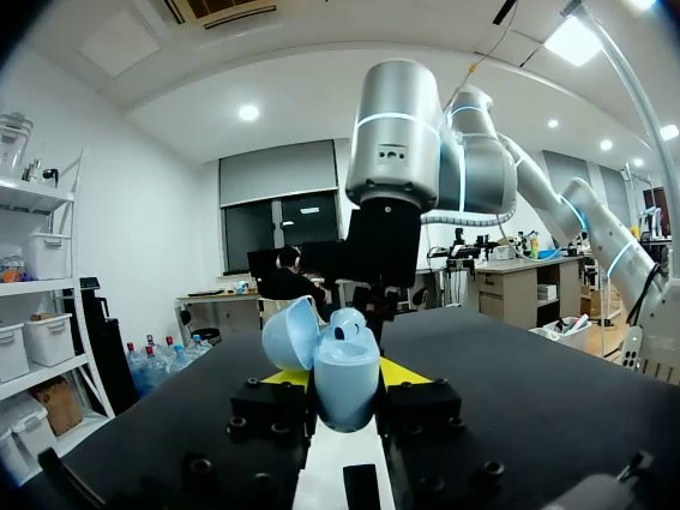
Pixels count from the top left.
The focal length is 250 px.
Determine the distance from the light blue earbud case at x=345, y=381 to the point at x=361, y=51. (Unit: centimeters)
around 215.6 centimeters
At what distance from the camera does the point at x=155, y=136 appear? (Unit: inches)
around 76.2 inches
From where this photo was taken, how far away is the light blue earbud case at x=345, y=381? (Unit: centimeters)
around 8.3 centimeters
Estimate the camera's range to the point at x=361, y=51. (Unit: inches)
around 58.4 inches
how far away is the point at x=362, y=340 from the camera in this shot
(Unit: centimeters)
around 9.6 centimeters
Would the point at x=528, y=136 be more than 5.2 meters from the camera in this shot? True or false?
false
